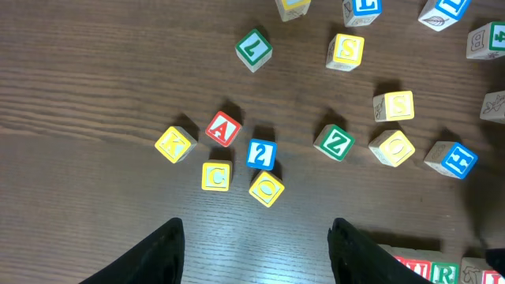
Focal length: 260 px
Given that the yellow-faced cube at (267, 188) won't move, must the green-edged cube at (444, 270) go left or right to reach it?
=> left
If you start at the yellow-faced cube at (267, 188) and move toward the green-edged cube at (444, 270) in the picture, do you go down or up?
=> down
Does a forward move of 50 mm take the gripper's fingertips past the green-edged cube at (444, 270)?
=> no
